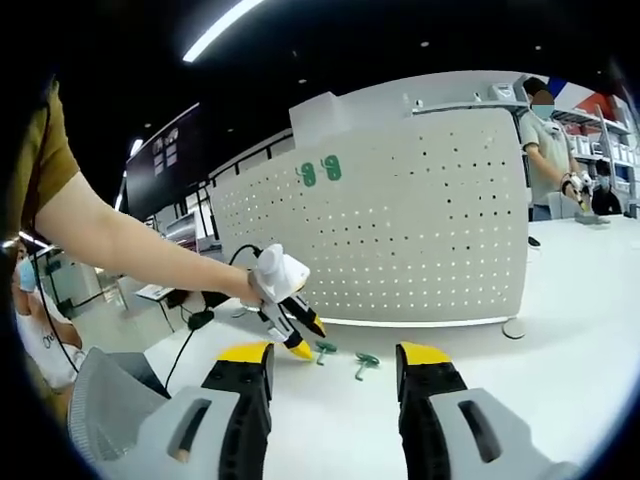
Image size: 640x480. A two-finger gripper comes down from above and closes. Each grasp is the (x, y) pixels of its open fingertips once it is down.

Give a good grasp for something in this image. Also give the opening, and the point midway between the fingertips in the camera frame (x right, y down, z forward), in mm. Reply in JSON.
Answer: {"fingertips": [[366, 350], [374, 373]], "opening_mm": 57, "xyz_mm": [62, 188, 305]}

